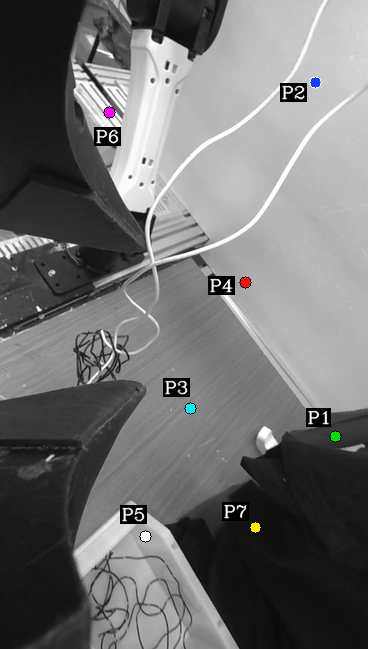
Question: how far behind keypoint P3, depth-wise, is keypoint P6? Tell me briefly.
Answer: Roughly 0.276 metres farther from the camera.

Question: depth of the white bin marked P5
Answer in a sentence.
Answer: The depth is 0.381 metres.

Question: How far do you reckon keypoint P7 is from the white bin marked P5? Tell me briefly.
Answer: roughly 0.127 metres

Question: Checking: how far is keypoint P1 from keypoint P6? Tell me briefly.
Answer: 0.859 metres or so.

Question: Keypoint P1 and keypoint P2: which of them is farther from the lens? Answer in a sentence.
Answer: That's keypoint P2.

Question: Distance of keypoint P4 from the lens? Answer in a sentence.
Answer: Keypoint P4 sits about 0.776 metres away.

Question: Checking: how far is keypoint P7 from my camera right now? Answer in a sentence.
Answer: I'd say 0.355 metres.

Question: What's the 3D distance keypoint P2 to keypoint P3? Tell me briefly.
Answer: Just about 0.572 metres.

